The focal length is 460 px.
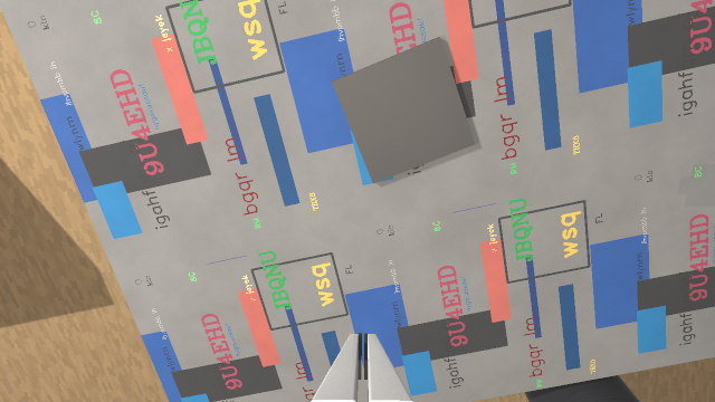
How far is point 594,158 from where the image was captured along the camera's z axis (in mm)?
342

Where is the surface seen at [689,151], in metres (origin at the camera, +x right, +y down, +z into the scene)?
(0.246, -0.037, 0.341)

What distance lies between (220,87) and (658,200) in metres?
0.34

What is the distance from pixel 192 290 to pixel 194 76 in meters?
0.17

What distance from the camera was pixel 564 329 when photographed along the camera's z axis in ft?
1.27

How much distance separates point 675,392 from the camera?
153.6cm

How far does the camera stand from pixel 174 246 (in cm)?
36.2

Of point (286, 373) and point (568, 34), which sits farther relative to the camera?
point (286, 373)

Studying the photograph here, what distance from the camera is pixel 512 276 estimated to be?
372 mm

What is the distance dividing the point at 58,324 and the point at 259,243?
55.91 inches

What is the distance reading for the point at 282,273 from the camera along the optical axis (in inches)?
14.56

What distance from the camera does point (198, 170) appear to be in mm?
343

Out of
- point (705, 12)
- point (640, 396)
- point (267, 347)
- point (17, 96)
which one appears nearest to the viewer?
point (705, 12)

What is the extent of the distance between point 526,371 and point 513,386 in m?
0.02

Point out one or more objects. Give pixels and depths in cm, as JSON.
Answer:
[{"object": "tile", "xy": [404, 111], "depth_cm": 32.6}]

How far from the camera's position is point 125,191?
0.35 m

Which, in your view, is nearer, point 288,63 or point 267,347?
point 288,63

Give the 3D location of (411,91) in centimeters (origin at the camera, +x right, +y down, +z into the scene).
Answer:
(3.8, -7.7, 32.1)
